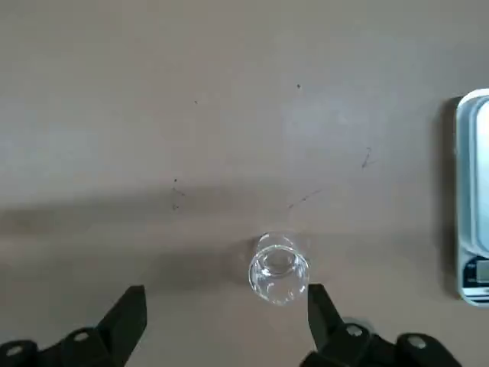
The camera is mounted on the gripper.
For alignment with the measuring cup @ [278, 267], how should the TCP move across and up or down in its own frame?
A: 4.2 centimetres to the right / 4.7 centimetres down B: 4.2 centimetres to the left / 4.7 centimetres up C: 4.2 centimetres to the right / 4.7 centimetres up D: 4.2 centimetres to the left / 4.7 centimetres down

A

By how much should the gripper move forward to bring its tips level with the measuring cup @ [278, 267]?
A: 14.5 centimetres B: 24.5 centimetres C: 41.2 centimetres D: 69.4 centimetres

A

